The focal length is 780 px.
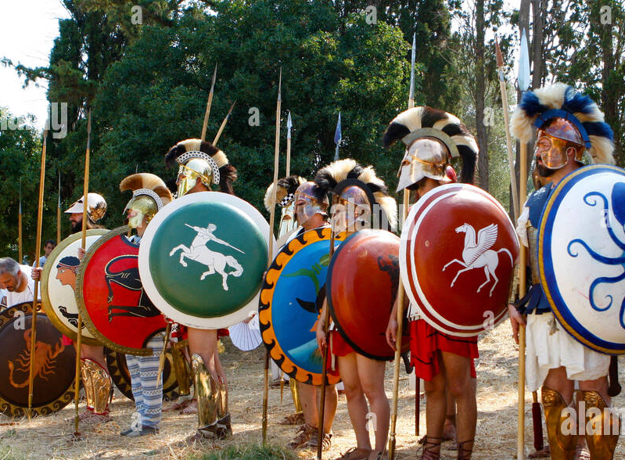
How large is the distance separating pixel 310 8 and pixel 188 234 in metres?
7.07

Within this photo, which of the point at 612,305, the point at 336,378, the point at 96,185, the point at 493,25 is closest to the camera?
the point at 612,305

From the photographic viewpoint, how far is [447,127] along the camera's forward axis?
456cm

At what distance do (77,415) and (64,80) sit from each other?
11585 millimetres

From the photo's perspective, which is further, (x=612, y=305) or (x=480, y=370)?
(x=480, y=370)

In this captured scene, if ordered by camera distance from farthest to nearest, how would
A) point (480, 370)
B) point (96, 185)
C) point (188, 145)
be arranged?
point (96, 185)
point (480, 370)
point (188, 145)

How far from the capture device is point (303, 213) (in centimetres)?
524

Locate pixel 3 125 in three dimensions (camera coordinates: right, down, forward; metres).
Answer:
(-6.37, -2.15, 16.75)

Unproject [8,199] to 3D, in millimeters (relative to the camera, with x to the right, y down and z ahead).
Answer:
(-6206, -621, 16495)

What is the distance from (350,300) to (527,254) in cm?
102

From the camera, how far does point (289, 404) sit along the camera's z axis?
293 inches

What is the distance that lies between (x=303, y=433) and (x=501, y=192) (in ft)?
94.7

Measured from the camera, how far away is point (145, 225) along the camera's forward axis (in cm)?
604

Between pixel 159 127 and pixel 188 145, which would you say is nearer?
pixel 188 145

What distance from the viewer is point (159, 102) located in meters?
10.6

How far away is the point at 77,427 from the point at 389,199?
9.40 ft

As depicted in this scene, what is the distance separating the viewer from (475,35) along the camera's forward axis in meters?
16.2

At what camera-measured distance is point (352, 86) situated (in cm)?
1093

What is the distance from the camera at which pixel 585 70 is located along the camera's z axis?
41.5 feet

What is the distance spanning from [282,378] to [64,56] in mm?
14041

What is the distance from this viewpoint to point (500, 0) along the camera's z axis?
15.8 metres

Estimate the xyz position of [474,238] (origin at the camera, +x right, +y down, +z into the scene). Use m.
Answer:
(0.81, 0.04, 3.82)

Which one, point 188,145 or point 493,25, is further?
point 493,25
